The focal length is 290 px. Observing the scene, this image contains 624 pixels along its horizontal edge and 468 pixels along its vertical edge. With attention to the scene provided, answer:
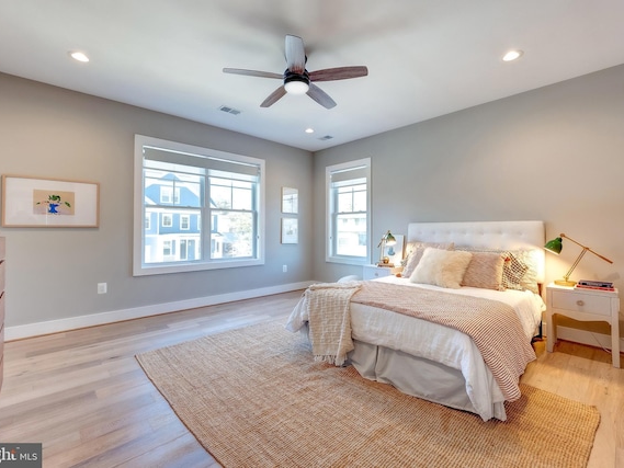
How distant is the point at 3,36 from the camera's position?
7.95 feet

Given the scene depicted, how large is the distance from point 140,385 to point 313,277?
3.89 metres

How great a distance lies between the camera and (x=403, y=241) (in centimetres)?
430

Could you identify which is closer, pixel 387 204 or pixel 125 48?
pixel 125 48

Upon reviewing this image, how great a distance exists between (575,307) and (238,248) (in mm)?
4328

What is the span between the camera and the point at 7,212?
9.89 feet

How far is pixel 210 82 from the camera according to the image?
3.12 m

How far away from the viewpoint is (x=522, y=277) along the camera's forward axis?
2.86 meters

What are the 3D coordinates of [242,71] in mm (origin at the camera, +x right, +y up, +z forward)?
(-552, 1304, 2336)

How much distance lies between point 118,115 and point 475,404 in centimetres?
465

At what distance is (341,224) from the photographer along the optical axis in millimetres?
5440

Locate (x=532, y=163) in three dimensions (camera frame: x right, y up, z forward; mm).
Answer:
(2443, 778, 3163)

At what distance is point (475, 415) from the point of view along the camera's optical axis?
1779 mm

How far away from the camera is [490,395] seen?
1.70 m

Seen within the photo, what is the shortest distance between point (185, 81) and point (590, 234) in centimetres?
442

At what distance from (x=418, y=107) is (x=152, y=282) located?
13.7 feet

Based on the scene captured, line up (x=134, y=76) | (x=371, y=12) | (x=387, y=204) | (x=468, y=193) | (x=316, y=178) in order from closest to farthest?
(x=371, y=12) → (x=134, y=76) → (x=468, y=193) → (x=387, y=204) → (x=316, y=178)

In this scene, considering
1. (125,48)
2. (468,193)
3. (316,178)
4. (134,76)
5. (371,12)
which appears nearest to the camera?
(371,12)

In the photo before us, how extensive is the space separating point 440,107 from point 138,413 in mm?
4275

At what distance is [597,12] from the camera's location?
2037 millimetres

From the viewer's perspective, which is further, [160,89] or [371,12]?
[160,89]

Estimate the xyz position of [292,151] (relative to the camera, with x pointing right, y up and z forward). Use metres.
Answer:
(-0.37, 1.56, 5.51)

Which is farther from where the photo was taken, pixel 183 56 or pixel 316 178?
pixel 316 178
